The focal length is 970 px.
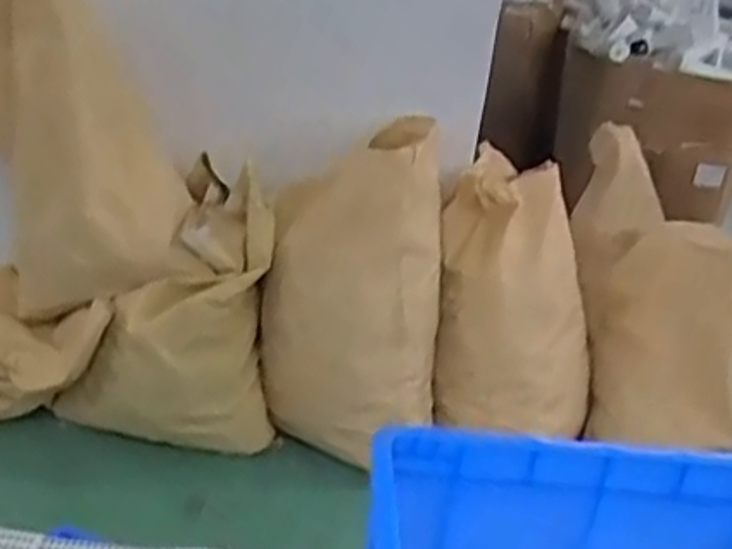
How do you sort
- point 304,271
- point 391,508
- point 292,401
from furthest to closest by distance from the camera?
point 292,401, point 304,271, point 391,508

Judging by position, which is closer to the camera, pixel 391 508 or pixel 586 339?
pixel 391 508

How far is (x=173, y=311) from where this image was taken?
5.624 ft

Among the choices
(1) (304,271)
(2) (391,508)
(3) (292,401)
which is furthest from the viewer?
(3) (292,401)

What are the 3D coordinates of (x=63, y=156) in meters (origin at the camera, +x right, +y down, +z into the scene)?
(-0.587, -0.229, 1.855)

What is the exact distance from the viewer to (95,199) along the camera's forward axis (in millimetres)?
1792

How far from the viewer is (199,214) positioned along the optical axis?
1.791 m

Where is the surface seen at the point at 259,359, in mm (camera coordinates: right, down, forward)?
(-207, 167, 1877)

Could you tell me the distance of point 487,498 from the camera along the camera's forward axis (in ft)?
2.647

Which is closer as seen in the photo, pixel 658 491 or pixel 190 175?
pixel 658 491

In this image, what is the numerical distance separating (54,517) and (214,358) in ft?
1.484

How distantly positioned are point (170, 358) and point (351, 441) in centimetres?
37.3

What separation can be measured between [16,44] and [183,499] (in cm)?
92.0

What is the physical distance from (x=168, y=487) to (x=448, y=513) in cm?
115.6

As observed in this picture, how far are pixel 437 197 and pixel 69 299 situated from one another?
0.728 metres

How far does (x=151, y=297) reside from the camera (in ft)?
5.617

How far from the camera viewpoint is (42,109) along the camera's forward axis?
1824 millimetres

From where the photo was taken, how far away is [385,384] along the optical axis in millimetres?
1722

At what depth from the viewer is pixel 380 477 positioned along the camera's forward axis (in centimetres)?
79.8

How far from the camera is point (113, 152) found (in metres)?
1.829

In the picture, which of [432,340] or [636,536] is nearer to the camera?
[636,536]

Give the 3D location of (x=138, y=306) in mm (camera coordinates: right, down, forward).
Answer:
(-408, 58, 1727)

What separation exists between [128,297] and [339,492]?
21.96 inches
